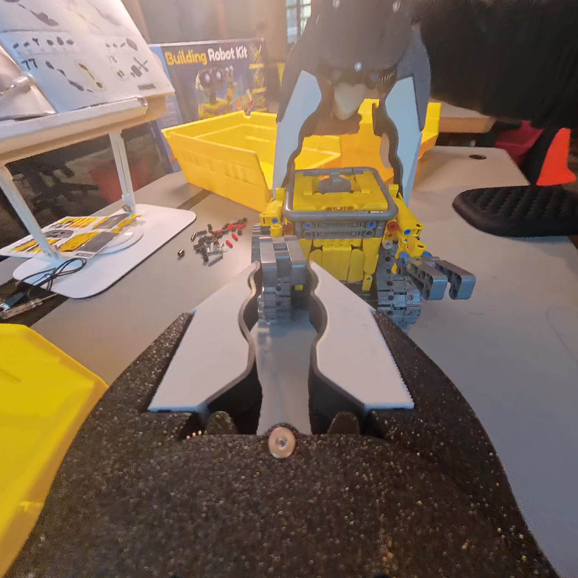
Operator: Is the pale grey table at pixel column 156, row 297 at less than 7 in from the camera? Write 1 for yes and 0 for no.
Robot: 0
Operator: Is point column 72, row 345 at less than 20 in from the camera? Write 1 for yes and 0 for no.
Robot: 1
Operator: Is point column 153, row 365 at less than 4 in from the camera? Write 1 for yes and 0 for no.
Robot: 1
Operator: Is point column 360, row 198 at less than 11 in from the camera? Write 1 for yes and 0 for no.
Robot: 1
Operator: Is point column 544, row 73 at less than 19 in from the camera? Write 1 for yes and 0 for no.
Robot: 1
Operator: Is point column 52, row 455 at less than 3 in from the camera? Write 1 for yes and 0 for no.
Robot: 0
